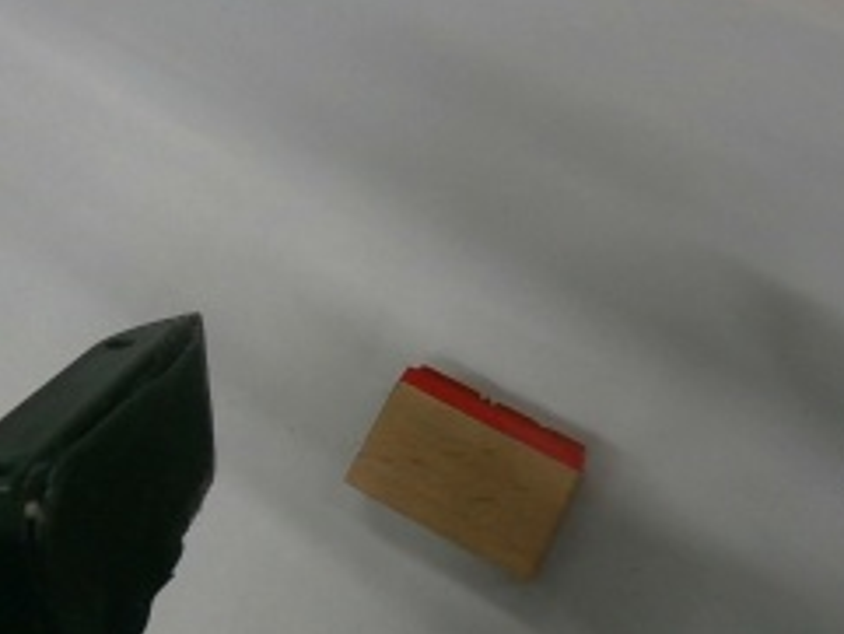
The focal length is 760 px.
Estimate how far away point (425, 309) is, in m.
0.156
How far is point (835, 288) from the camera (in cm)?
14.7
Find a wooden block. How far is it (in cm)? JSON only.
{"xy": [467, 471], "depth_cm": 13.0}
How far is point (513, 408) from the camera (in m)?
0.134
